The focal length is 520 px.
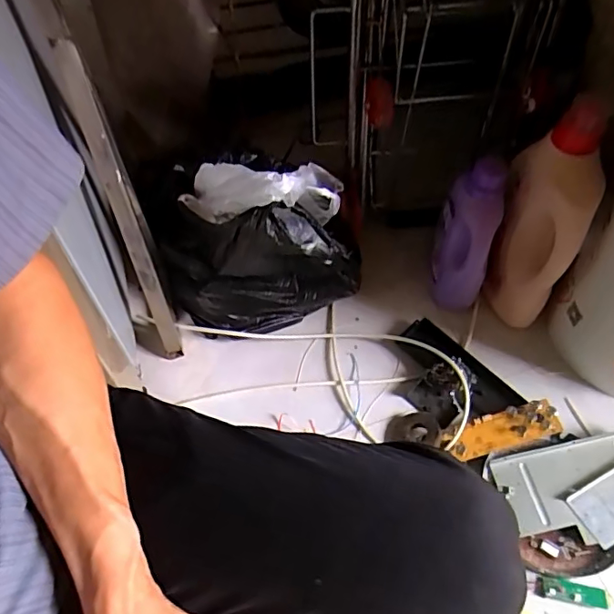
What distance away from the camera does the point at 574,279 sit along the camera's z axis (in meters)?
0.811

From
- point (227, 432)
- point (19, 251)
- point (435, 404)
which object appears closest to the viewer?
point (19, 251)

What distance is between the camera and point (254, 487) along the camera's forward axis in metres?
0.356

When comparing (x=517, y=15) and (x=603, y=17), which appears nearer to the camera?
(x=603, y=17)

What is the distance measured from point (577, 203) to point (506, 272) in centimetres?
18.9

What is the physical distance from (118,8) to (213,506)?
2.504 ft

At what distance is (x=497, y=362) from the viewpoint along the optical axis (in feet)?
2.873

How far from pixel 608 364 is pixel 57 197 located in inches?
31.35

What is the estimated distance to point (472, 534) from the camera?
336 mm

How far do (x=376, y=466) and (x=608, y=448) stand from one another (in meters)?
0.553

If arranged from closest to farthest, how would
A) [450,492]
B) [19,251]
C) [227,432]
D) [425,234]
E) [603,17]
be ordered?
1. [19,251]
2. [450,492]
3. [227,432]
4. [603,17]
5. [425,234]

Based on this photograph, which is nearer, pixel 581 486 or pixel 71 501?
pixel 71 501

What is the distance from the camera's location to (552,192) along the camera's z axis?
0.750 m

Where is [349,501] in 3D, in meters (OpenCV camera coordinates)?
(0.028, 0.130, 0.347)

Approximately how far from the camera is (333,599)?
1.099ft

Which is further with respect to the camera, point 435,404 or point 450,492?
point 435,404

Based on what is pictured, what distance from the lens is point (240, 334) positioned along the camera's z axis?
85.8 centimetres

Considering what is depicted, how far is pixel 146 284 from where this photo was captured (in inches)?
30.58

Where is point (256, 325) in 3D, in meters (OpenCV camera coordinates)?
(-0.084, 0.031, 0.864)

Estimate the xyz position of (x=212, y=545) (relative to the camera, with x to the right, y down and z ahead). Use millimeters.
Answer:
(-63, 160, 347)

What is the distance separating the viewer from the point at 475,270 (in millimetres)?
834

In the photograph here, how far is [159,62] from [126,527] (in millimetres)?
733

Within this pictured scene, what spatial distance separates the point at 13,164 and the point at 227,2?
645 millimetres
